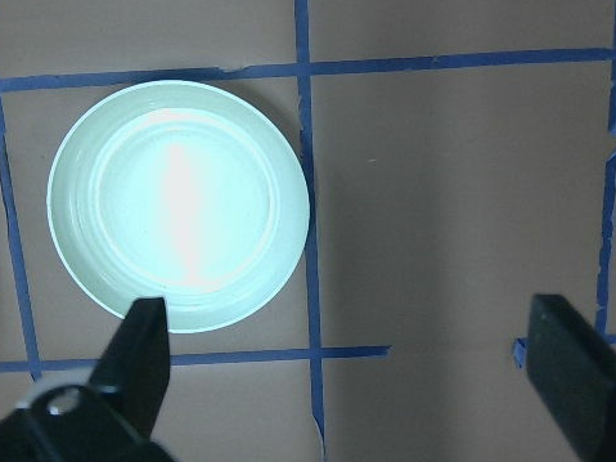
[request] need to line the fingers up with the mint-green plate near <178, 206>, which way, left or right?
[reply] left
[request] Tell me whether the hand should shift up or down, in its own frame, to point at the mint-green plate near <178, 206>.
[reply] down
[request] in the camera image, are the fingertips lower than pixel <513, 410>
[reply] no
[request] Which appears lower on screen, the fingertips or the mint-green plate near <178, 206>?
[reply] the fingertips
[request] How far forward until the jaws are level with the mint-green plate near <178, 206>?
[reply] 30.6 cm
